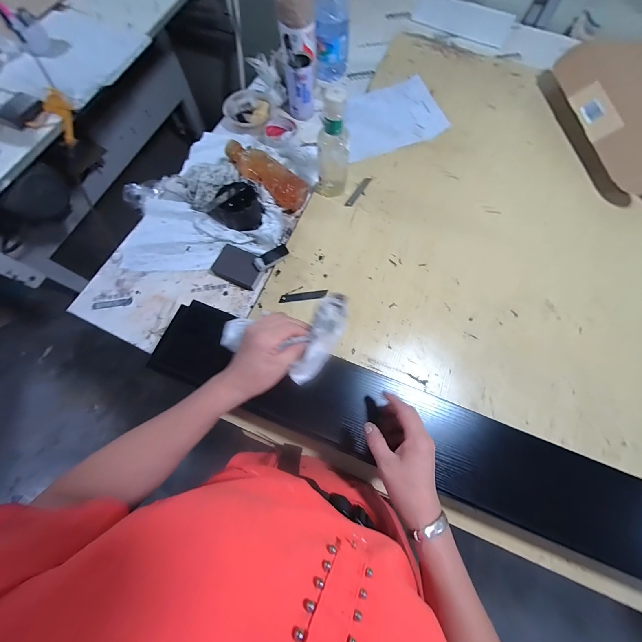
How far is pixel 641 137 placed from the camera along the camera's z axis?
1.929 ft

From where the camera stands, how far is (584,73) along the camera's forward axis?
0.65m

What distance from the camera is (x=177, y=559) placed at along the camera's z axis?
0.19m

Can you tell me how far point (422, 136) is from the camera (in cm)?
70.4

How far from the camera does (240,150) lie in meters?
0.61

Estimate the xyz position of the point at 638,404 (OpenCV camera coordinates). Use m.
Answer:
(0.565, 0.148, 0.489)

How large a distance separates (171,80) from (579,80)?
1.73 meters

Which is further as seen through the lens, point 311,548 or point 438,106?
point 438,106

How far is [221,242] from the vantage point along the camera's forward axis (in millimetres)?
608

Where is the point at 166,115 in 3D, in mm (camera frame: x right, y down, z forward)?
(-852, -1135, 1512)

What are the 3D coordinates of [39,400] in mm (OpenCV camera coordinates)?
(-1347, 379, 1311)

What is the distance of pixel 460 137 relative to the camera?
69.1cm

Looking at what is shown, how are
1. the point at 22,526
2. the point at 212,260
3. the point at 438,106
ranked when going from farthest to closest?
the point at 438,106
the point at 212,260
the point at 22,526

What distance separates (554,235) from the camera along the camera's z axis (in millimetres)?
607

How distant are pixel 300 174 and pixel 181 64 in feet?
4.62

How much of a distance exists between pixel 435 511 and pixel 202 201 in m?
0.69

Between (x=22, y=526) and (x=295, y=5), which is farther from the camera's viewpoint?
(x=295, y=5)

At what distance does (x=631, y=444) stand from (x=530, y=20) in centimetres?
119.0

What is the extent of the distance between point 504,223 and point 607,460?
49.4 centimetres

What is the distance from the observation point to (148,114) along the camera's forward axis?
141.0cm

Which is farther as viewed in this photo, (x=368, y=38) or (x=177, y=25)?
(x=177, y=25)

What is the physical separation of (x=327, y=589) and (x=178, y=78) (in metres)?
2.09

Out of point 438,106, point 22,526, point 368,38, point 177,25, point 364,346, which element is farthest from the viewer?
point 177,25
